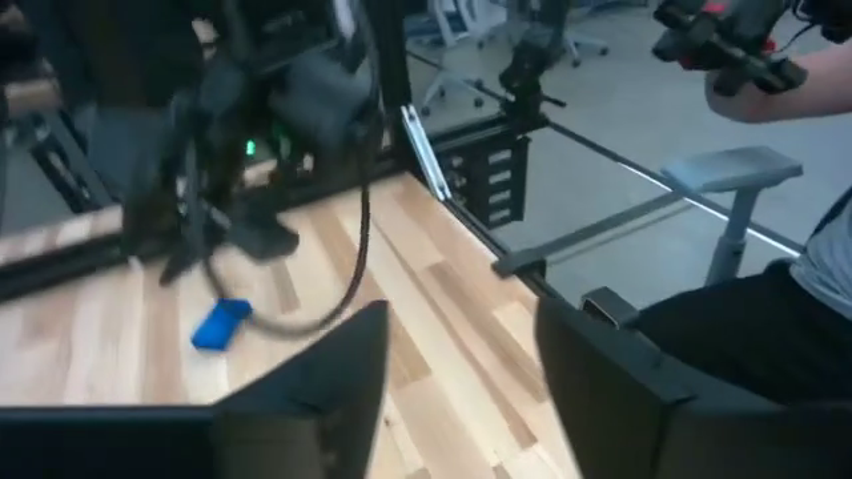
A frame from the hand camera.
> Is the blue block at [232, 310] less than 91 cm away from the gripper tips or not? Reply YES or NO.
YES.
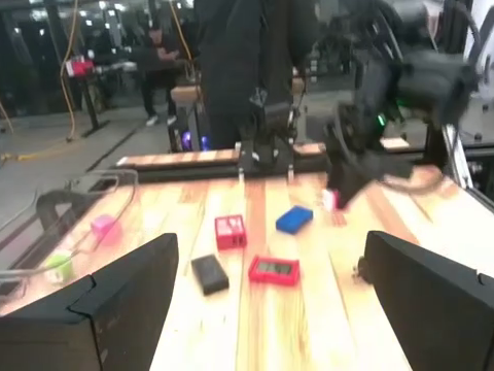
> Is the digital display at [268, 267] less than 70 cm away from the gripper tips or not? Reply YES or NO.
YES.
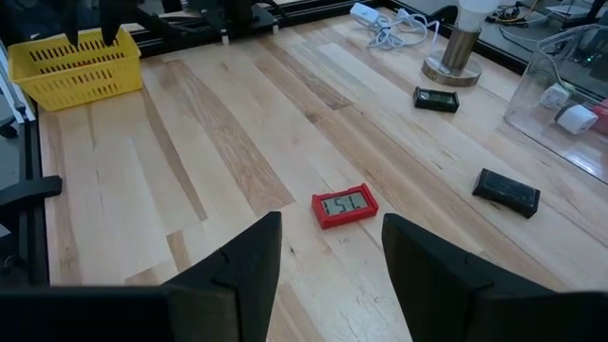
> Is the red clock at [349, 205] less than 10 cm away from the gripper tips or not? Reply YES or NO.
NO.
